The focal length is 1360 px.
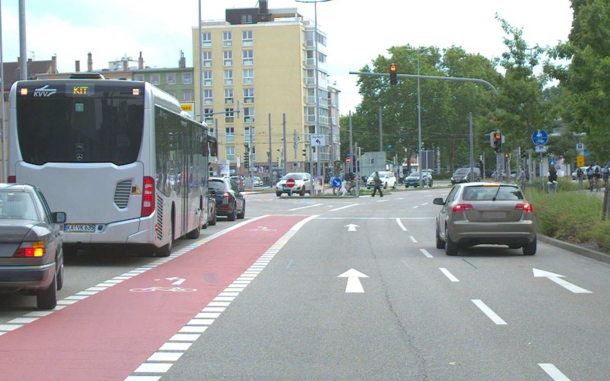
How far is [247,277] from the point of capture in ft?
67.8

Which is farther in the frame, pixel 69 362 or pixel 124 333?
pixel 124 333

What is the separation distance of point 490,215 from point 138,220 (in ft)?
22.2

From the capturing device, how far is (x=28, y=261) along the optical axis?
566 inches

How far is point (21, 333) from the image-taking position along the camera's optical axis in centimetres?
1316

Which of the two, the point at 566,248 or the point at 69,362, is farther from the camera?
the point at 566,248

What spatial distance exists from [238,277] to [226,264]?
10.6ft

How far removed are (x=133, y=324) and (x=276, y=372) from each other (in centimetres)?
370

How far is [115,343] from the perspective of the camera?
489 inches

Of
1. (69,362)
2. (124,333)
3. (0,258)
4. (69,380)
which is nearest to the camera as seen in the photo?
(69,380)

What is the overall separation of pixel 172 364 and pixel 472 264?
13693mm

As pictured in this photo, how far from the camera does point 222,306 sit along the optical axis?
16.1m

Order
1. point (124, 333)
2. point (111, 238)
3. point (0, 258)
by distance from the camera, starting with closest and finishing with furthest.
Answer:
point (124, 333) < point (0, 258) < point (111, 238)

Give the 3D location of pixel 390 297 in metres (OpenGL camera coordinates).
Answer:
(1.10, -1.36, -17.42)

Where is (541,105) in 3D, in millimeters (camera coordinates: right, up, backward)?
(7165, 2546, -41171)

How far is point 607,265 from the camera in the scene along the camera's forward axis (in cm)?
2345

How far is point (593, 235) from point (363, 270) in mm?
8281

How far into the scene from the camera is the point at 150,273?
21474 mm

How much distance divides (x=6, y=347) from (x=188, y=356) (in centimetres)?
165

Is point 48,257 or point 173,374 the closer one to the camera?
point 173,374

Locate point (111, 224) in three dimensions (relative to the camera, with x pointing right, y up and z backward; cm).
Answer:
(-329, -57, -2311)

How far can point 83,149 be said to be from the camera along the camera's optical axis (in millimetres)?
23054

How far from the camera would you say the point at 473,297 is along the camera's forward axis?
17.3 metres
